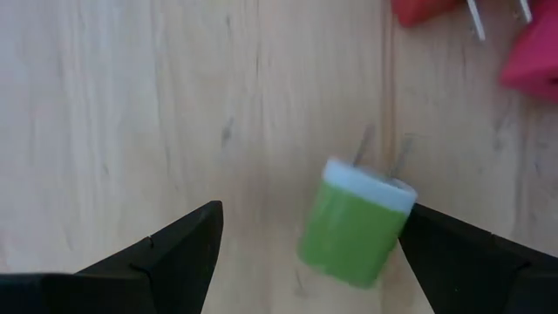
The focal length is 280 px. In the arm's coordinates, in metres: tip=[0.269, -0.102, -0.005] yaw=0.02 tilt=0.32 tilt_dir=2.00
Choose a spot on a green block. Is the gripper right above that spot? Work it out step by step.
Green block: pixel (356, 228)
Where the gripper would land: (307, 208)
Gap right in the picture ≈ 0.016 m
Gap up in the picture ≈ -0.001 m
Picture right, in the arm's axes = (cos(yaw), sin(yaw)) = (cos(0.02), sin(0.02)) = (1.000, 0.020)
Picture up, in the arm's axes = (-sin(yaw), cos(yaw)) = (-0.020, 1.000)
Move = gap right × picture right + gap up × picture up = 0.016 × (1.000, 0.020) + (-0.001) × (-0.020, 1.000) = (0.016, -0.001) m
Goal = tip + move = (0.269, -0.102) + (0.016, -0.001) = (0.285, -0.103) m
Distance to move = √(0.016² + (-0.001)²) = 0.016 m
Lined up (within 0.02 m)? 0.016 < 0.02, so yes
